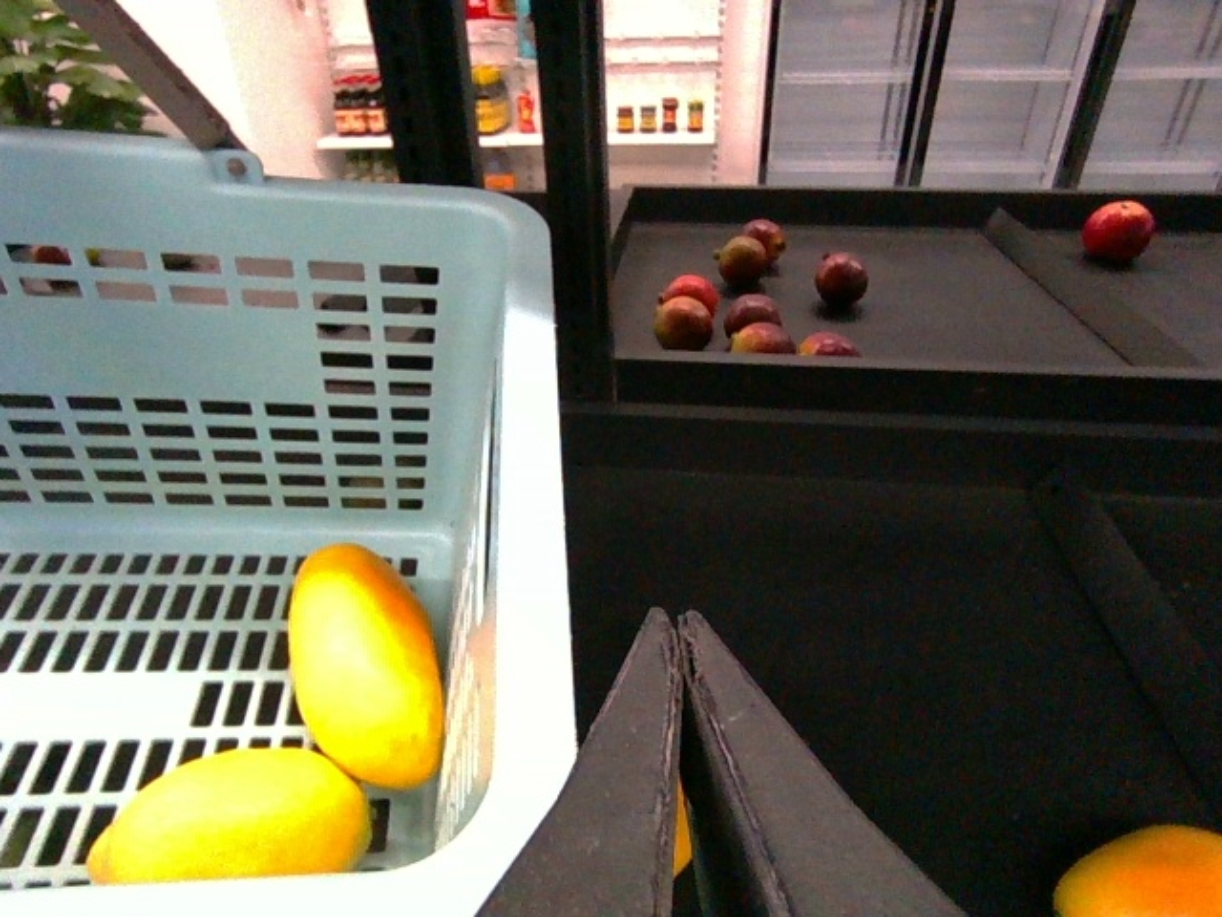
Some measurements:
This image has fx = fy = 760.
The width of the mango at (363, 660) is 0.059 m.
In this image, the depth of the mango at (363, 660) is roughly 0.308 m.
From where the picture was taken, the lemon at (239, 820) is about 0.265 m away.
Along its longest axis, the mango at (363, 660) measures 0.111 m.
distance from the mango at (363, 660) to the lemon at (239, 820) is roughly 0.070 m
